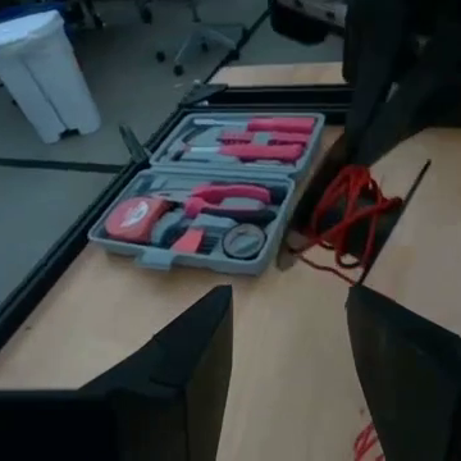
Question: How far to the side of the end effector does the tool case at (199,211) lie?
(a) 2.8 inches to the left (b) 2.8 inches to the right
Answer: a

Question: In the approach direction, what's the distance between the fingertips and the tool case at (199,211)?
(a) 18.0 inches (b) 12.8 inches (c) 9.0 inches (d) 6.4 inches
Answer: b

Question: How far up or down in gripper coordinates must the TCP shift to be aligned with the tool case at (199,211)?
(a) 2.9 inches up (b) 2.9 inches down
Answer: b

